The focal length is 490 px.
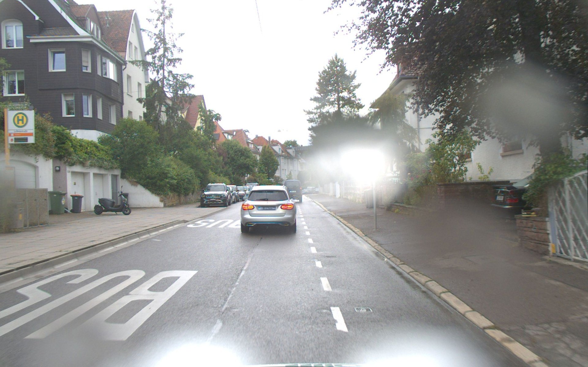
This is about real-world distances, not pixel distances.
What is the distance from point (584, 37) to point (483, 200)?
7.13 meters

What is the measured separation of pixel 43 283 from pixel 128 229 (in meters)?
6.90

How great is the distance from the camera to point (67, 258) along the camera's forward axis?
9321mm

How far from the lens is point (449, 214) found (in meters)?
14.3

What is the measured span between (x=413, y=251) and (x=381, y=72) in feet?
14.3

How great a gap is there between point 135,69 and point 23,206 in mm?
31725

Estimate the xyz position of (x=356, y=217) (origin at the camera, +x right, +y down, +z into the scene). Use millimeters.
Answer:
(2220, 1376, 19037)

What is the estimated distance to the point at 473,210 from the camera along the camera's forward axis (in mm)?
14205

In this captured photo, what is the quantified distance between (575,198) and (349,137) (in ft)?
199

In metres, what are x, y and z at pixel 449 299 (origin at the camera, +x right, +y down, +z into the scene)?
(1.95, 1.48, 6.41)

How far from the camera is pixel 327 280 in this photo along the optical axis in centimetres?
781

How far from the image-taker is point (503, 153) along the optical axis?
17297mm

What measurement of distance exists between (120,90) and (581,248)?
1536 inches

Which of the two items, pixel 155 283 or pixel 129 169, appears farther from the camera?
pixel 129 169

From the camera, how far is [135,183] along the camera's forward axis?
111 ft

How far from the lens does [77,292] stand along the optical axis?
6.79 m

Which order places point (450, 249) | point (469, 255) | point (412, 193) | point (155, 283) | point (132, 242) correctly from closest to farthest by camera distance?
point (155, 283), point (469, 255), point (450, 249), point (132, 242), point (412, 193)

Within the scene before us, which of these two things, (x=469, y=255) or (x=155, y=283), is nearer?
(x=155, y=283)

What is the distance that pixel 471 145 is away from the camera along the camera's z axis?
17.5 m

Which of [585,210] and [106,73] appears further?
[106,73]

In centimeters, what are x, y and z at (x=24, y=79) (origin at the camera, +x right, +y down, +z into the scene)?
(-1917, -677, 3461)

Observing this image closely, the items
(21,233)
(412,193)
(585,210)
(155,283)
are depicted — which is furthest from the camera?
(412,193)

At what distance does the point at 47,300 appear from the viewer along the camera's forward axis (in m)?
6.38
